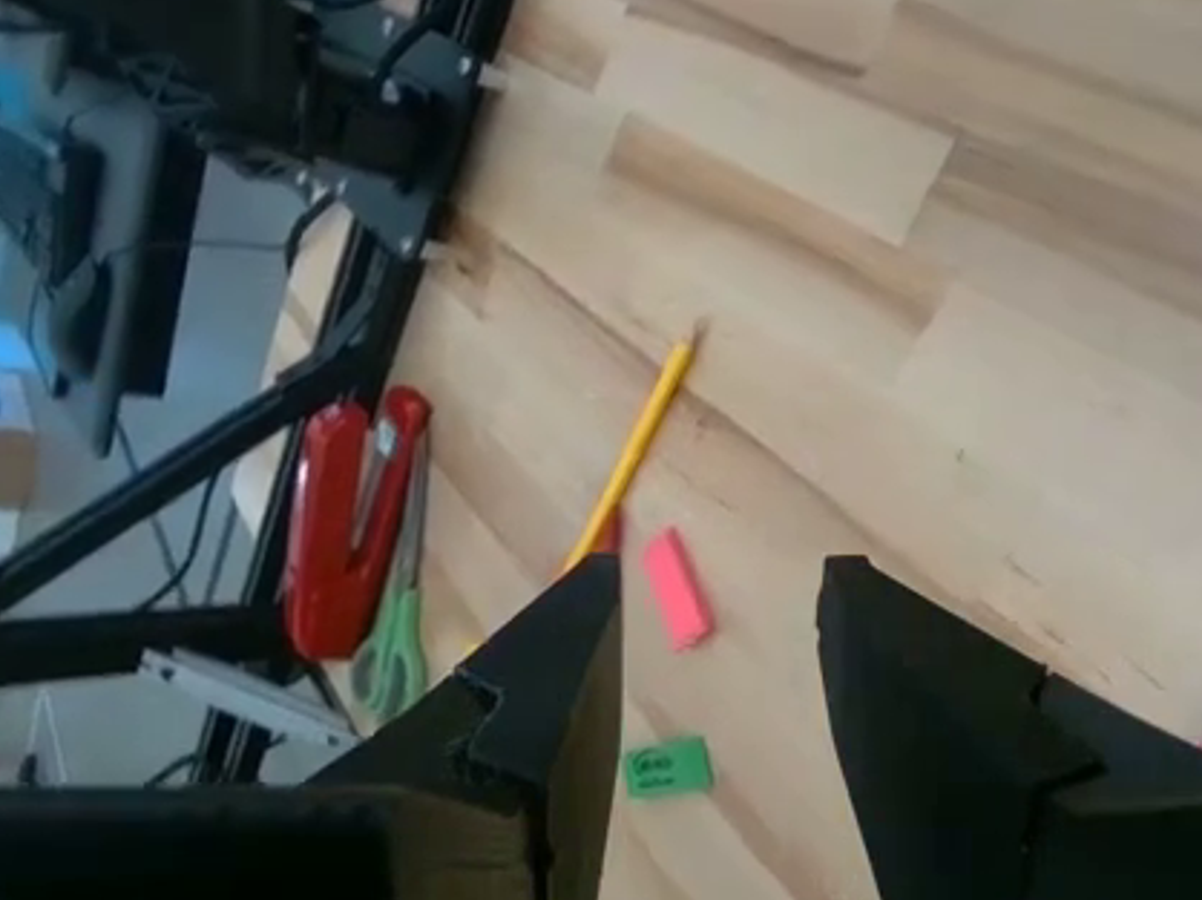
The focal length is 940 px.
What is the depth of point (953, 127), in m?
0.326
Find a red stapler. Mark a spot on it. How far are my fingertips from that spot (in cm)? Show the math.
Where the fingertips would meet: pixel (731, 591), depth ≈ 10.9 cm
Red stapler: pixel (358, 455), depth ≈ 55.6 cm
Ahead = object depth - fingertip depth = 55.6 - 10.9 = 44.7 cm
Right of the fingertips ≈ -18.0 cm
Down from the fingertips ≈ -0.5 cm
Total distance = √(ahead² + right² + down²) = √(44.7² + (-18.0)² + (-0.5)²) = 48.2 cm
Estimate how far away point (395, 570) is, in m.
0.580
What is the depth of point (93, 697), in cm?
379.6
